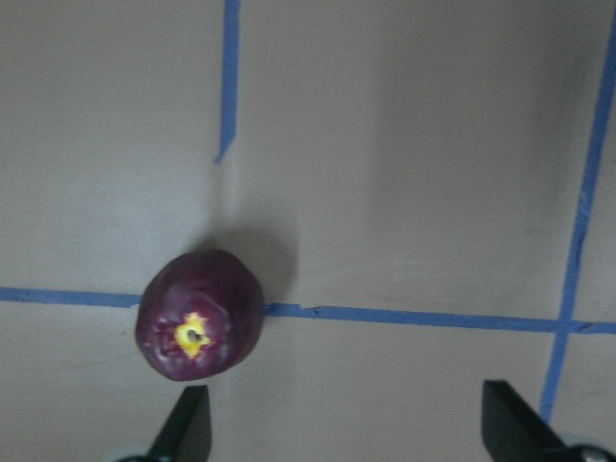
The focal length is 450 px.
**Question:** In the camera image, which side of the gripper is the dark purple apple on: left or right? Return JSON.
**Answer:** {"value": "left"}

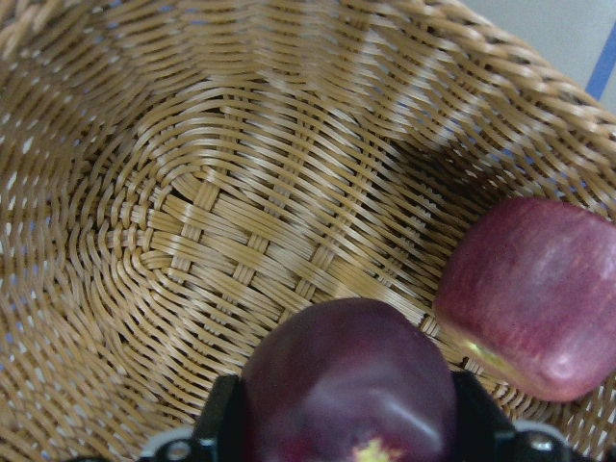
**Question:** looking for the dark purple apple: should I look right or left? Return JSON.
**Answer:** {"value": "right"}

